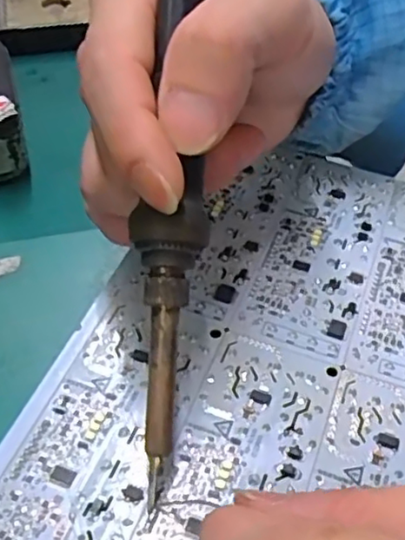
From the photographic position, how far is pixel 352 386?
0.201m

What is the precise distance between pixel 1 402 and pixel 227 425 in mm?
83

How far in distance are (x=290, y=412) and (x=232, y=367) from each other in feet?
0.082

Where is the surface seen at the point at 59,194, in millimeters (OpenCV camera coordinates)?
(-67, -36, 297)

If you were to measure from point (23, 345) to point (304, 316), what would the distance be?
105 millimetres

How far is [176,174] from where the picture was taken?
0.522ft

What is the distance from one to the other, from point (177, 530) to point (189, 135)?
0.355 feet

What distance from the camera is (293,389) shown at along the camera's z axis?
20.0 centimetres

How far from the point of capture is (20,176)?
0.978ft

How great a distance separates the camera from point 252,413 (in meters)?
0.194

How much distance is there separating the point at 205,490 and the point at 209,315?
64 millimetres

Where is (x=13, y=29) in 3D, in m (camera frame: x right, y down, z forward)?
(-0.107, -0.137, 0.363)

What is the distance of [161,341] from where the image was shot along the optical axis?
173mm

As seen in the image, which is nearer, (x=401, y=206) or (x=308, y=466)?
(x=308, y=466)

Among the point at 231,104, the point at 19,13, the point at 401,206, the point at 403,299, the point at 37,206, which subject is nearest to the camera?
the point at 231,104

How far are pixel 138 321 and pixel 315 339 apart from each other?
0.204ft

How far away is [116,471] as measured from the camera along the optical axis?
0.181 metres

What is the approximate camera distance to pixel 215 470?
181 mm

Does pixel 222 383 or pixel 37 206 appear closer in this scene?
pixel 222 383

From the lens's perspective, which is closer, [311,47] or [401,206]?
[311,47]

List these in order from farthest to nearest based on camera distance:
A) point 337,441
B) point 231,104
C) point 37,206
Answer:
point 37,206
point 337,441
point 231,104

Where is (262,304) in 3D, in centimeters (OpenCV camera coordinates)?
(2.2, 1.3, 22.3)

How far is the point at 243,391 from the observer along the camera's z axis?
0.199 m
